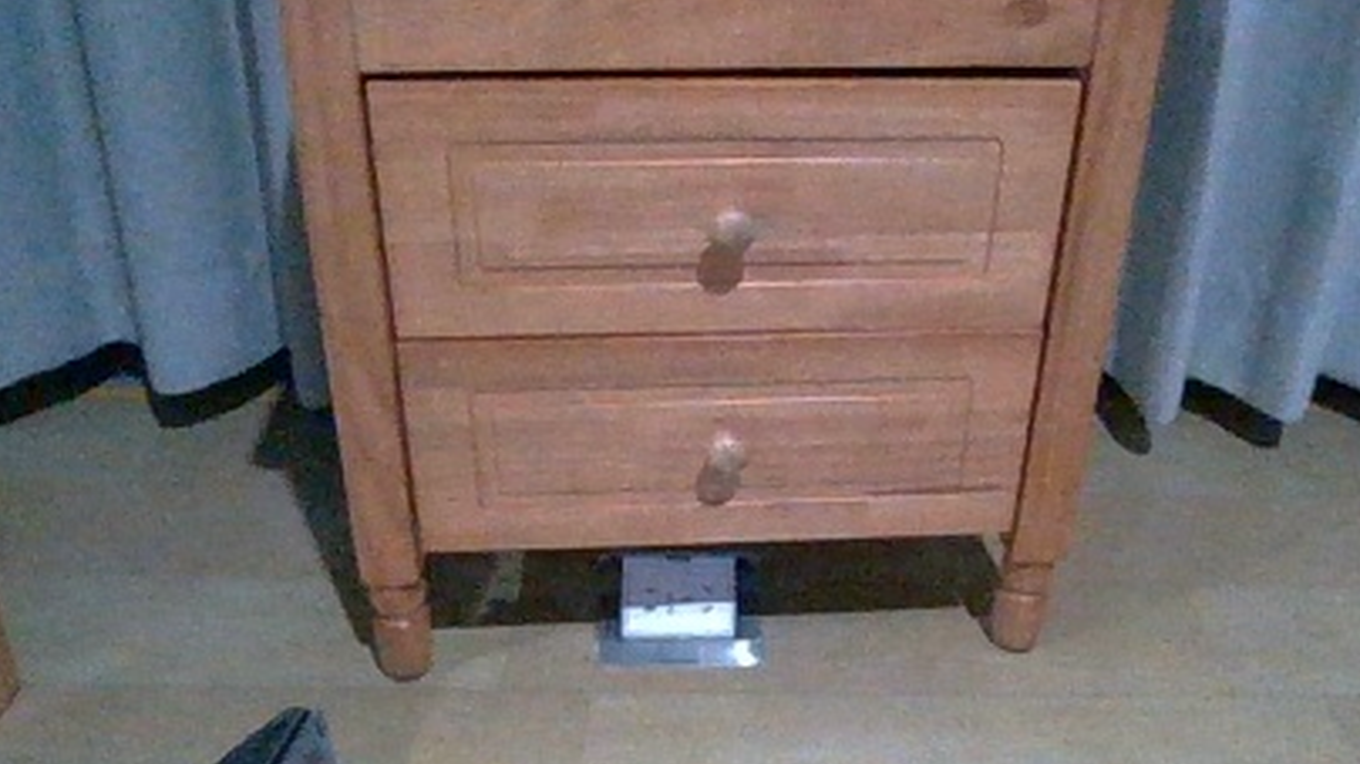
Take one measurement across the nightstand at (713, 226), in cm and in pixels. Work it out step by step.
Physical size ≈ 43.8 cm
Edge pixels: (311, 246), (1128, 206)
Size in pixels = √((1128 − 311)² + (246 − 206)²) = 818 px
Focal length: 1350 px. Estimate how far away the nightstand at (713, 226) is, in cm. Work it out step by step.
Depth = focal length × physical size / size in pixels = 1350 × 43.8 / 818 = 72.3 cm
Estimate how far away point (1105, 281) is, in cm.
75.6
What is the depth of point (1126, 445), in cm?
116.9
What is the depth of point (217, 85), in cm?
100.3
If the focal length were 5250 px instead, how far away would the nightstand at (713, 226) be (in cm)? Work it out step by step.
Depth = focal length × physical size / size in pixels = 5250 × 43.8 / 818 = 281.1 cm
